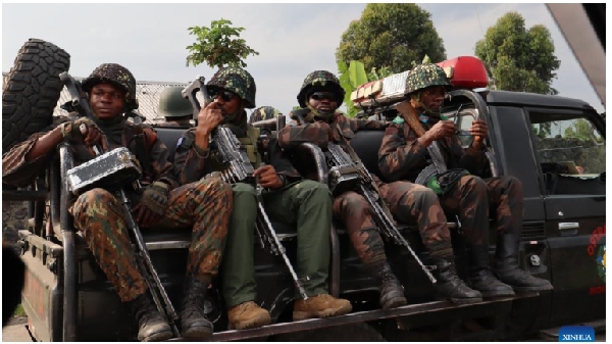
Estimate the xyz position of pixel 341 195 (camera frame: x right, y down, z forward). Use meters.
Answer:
(0.21, 0.14, 3.33)

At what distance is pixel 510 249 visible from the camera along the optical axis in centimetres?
363

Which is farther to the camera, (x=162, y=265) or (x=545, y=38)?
(x=545, y=38)

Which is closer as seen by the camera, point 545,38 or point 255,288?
point 255,288

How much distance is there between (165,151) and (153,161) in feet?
0.35

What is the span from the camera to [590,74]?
187 cm

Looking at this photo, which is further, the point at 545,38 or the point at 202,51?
the point at 545,38

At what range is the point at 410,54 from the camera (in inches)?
964

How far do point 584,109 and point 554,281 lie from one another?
1.48m

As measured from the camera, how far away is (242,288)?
2.79 metres

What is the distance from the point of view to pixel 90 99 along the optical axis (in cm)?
324

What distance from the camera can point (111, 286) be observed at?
2.64 metres

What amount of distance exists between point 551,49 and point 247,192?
2382cm

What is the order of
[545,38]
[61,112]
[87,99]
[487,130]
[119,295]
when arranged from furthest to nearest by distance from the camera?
[545,38], [61,112], [487,130], [87,99], [119,295]

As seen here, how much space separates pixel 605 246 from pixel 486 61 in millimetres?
23250

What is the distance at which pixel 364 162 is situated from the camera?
418cm

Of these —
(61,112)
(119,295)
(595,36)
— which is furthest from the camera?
(61,112)

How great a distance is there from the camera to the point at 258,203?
3029 mm

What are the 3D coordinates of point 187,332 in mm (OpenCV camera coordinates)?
(-533, 719, 2482)

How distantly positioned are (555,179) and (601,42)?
9.48 ft

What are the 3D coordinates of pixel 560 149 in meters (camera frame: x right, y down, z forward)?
(2.13, -0.19, 4.62)

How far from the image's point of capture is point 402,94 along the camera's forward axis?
14.5ft

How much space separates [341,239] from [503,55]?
22846mm
